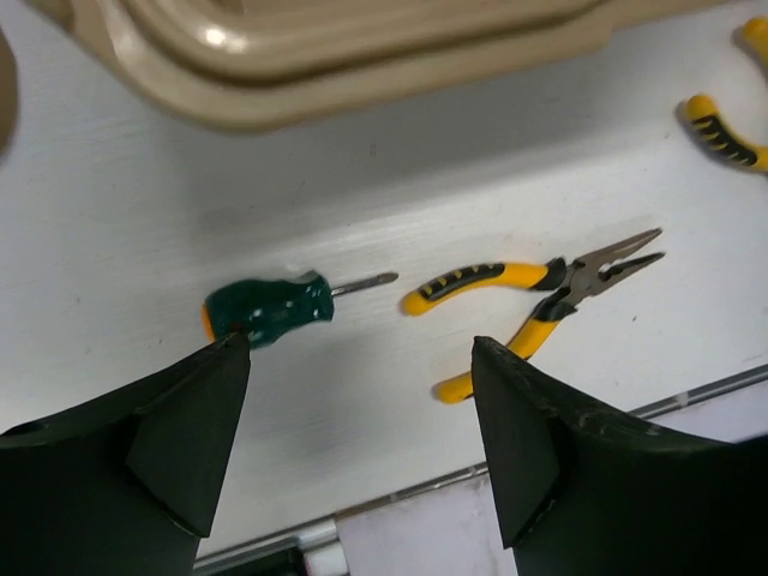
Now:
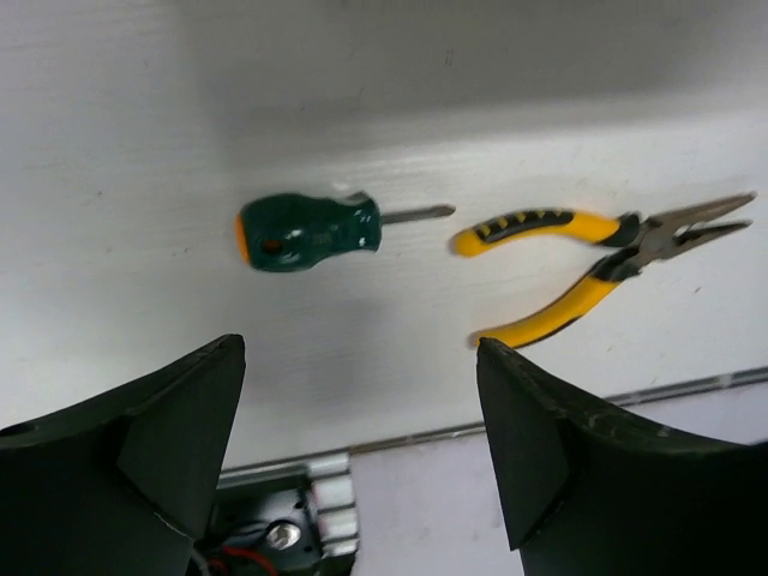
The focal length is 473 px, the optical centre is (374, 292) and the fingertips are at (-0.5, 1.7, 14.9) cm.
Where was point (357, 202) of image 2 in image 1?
[308, 279]
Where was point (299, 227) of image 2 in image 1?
[258, 308]
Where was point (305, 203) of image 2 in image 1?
[262, 286]
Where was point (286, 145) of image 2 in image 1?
[241, 239]
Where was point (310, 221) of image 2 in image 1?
[267, 301]
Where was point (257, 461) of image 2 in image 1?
[248, 539]
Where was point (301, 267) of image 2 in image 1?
[264, 343]
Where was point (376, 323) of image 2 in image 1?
[343, 385]
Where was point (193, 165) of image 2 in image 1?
[162, 265]
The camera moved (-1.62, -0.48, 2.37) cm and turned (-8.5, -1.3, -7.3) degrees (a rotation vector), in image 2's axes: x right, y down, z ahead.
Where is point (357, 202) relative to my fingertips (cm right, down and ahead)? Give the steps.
In image 1: (308, 279)
Lens distortion: small
With the camera's turn undone = (308, 279) rotated by (8.5, 1.3, 7.3) degrees = (325, 201)
Shift in x = 325 - 357 = -32 px
Pixels from centre = 325 - 374 = -49 px
Depth = (focal length × move right - pixels from centre × move ahead) / shift = (473 × (-1.62) - (-49) × 2.37) / (-32) = (-766.26 - (-116.13)) / (-32) = -650.13 / (-32) = 20.3 cm
Right of the camera = (x - centre x) × depth / focal length = (357 - 374) × 20.3 / 473 = -0.7 cm
Down from the camera = (y - centre y) × depth / focal length = (202 - 292) × 20.3 / 473 = -3.9 cm
From the fingertips = (right, down, depth) - fingertips = (-0.7, -3.9, 20.3) - (-0.5, 1.7, 14.9) = (-0.2, -5.6, 5.4) cm
Would closing now pinch that exact spot? no
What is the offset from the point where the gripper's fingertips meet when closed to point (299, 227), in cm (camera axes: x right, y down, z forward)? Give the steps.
In image 1: (258, 308)
Lens distortion: small
With the camera's turn undone = (258, 308) rotated by (8.5, 1.3, 7.3) degrees = (272, 224)
Shift in x = 272 - 299 = -27 px
Pixels from centre = 272 - 374 = -102 px
Depth = (focal length × move right - pixels from centre × move ahead) / shift = (473 × (-1.62) - (-102) × 2.37) / (-27) = (-766.26 - (-241.74)) / (-27) = -524.52 / (-27) = 19.4 cm
Right of the camera = (x - centre x) × depth / focal length = (299 - 374) × 19.4 / 473 = -3.1 cm
Down from the camera = (y - centre y) × depth / focal length = (227 - 292) × 19.4 / 473 = -2.7 cm
From the fingertips = (right, down, depth) - fingertips = (-3.1, -2.7, 19.4) - (-0.5, 1.7, 14.9) = (-2.6, -4.4, 4.5) cm
Would closing now pinch that exact spot? no
